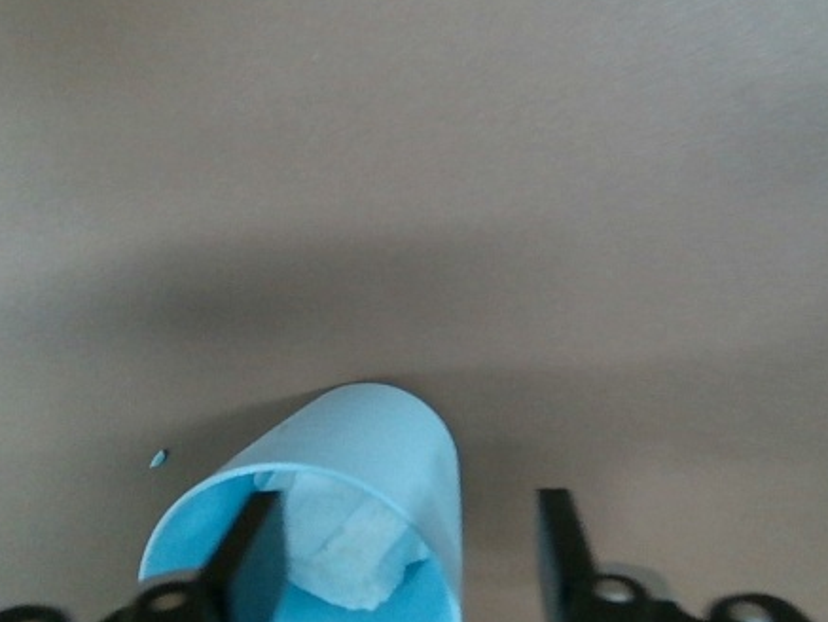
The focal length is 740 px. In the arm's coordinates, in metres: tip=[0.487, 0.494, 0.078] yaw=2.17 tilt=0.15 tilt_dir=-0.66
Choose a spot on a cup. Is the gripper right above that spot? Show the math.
Cup: pixel (368, 437)
Where the gripper would land: (412, 513)
Gap right in the picture ≈ -0.015 m
Gap up in the picture ≈ 0.008 m
Picture right, in the arm's axes = (cos(yaw), sin(yaw)) = (cos(2.17), sin(2.17)) = (-0.564, 0.826)
Picture up, in the arm's axes = (-sin(yaw), cos(yaw)) = (-0.826, -0.564)
Move = gap right × picture right + gap up × picture up = -0.015 × (-0.564, 0.826) + 0.008 × (-0.826, -0.564) = (0.002, -0.017) m
New position = tip + move = (0.487, 0.494) + (0.002, -0.017) = (0.489, 0.477) m
Length of the move = √(0.002² + (-0.017)²) = 0.017 m
Lined up (within 0.02 m)? 0.017 < 0.02, so yes
